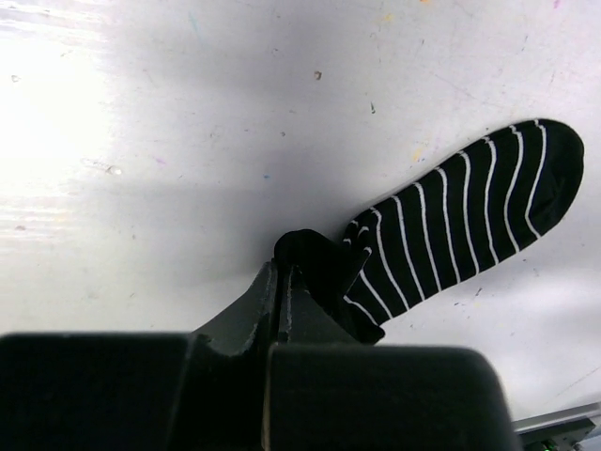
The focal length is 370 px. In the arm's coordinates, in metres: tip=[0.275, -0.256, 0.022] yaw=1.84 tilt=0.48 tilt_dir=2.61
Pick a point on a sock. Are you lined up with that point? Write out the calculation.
Sock: at (483, 206)
Spot straight below the gripper: (275, 253)
Offset right in the image ≈ 0.105 m
Offset up in the image ≈ 0.007 m
Image right, in the arm's axes = (cos(yaw), sin(yaw)) = (cos(1.84), sin(1.84)) = (-0.266, 0.964)
Image up, in the arm's axes = (-sin(yaw), cos(yaw)) = (-0.964, -0.266)
Move = offset right · image right + offset up · image up = 0.105 · (-0.266, 0.964) + 0.007 · (-0.964, -0.266) = (-0.035, 0.099) m
New position = tip + move = (0.275, -0.256) + (-0.035, 0.099) = (0.240, -0.157) m
Length of the move = √((-0.035)² + 0.099²) = 0.105 m
Lined up (within 0.02 m)? 0.105 ≥ 0.02, so no
